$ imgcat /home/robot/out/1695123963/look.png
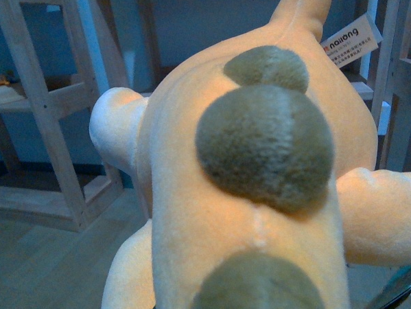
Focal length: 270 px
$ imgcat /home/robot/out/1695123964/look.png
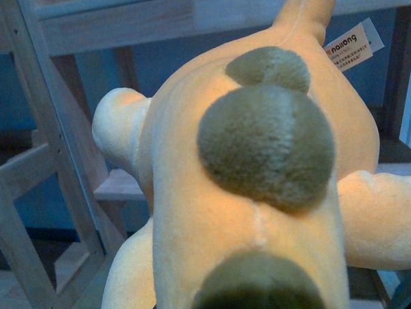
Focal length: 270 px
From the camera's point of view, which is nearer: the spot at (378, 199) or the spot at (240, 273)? The spot at (240, 273).
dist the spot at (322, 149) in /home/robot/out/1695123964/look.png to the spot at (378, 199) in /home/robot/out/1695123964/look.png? 62 millimeters.
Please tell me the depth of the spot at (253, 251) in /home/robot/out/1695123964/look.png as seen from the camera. 69 millimeters.
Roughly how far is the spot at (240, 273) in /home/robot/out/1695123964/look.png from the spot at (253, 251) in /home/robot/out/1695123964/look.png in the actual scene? 6 millimeters.
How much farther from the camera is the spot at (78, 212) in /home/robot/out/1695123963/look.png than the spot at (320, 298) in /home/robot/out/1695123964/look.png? 959 millimeters.
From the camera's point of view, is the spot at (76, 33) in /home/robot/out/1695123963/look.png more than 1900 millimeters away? Nope.
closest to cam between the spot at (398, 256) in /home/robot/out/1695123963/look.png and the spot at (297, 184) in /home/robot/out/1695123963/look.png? The spot at (297, 184) in /home/robot/out/1695123963/look.png.
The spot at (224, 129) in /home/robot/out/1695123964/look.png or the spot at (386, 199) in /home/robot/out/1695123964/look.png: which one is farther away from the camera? The spot at (386, 199) in /home/robot/out/1695123964/look.png.
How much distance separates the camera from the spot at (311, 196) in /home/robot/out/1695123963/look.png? 66 millimeters.
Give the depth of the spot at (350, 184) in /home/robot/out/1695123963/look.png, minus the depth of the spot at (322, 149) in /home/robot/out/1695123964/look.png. 40 millimeters.
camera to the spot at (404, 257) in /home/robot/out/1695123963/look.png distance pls 107 millimeters.
